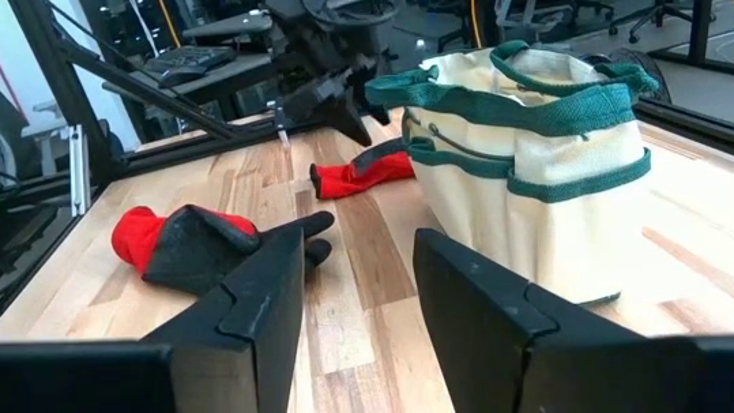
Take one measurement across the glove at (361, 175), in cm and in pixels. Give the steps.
Real size: about 4.1 cm
Endpoints: (356, 157), (366, 189)
Size in pixels = sqrt((366 - 356)^2 + (189 - 157)^2) = 34 px
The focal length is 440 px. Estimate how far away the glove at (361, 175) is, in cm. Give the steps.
Depth = focal length * real size / size in pixels = 440 * 4.1 / 34 = 53.1 cm
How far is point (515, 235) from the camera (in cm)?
26.5
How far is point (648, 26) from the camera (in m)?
3.308
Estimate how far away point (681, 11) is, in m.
3.080
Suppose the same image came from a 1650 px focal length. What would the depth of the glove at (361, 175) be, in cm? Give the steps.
Depth = focal length * real size / size in pixels = 1650 * 4.1 / 34 = 199.0 cm
